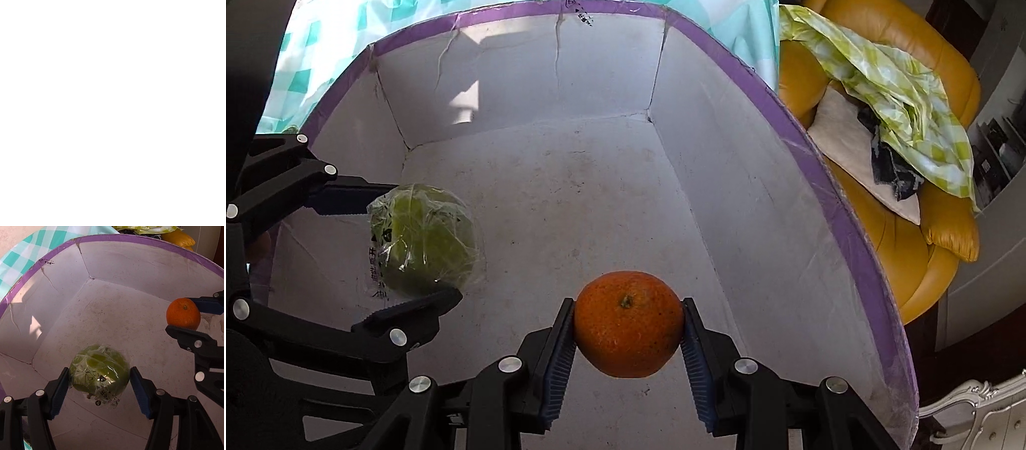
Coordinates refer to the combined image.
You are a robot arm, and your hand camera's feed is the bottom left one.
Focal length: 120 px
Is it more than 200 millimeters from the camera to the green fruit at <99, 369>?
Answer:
no
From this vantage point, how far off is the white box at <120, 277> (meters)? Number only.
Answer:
0.220
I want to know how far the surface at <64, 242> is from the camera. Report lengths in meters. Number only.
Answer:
0.152
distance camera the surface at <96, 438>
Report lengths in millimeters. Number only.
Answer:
91
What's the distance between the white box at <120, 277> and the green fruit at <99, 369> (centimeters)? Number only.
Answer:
20.0
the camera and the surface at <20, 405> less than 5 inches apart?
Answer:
yes
